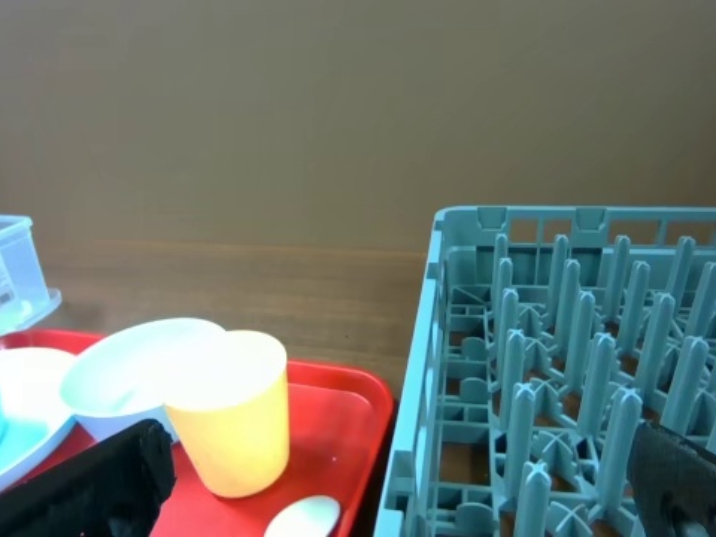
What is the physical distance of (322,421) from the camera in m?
0.367

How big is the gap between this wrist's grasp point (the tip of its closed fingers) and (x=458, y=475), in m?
0.244

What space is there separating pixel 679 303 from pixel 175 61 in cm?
63.0

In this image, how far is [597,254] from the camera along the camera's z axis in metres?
0.461

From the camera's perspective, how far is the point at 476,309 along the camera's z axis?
0.464m

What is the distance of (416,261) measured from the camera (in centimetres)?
61.9

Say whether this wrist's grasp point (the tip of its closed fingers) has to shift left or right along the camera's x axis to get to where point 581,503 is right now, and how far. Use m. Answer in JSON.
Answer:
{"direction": "right", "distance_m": 0.120}

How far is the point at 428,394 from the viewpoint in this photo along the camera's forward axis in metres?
0.278

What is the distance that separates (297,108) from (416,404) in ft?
1.531

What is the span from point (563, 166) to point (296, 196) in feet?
1.117

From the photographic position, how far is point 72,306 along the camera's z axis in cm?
57.9

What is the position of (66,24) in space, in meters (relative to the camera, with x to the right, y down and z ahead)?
(-0.366, -0.308, 0.639)

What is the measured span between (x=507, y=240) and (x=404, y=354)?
15.1 cm

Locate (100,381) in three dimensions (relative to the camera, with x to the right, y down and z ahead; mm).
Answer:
(-196, 86, 387)

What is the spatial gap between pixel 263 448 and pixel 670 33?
543 mm

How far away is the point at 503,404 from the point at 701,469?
0.820 ft

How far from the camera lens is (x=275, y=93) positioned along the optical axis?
0.604 meters

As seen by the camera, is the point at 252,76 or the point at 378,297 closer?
the point at 378,297

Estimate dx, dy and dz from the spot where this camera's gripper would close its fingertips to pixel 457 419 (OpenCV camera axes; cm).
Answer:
(6.4, 7.5, 25.1)

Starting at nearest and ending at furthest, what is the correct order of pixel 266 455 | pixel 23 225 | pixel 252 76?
pixel 266 455 → pixel 23 225 → pixel 252 76

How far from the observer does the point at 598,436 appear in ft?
1.000

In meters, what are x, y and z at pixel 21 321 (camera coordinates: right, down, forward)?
(-0.352, 0.056, 0.537)

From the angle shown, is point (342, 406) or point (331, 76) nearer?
point (342, 406)

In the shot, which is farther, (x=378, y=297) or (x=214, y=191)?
(x=214, y=191)

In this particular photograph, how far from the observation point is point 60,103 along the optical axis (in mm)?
690

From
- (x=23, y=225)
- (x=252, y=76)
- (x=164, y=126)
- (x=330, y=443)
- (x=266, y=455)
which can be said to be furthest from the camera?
(x=164, y=126)

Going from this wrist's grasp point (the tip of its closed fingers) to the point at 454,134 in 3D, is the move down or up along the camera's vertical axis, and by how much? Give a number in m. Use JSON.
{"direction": "up", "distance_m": 0.194}
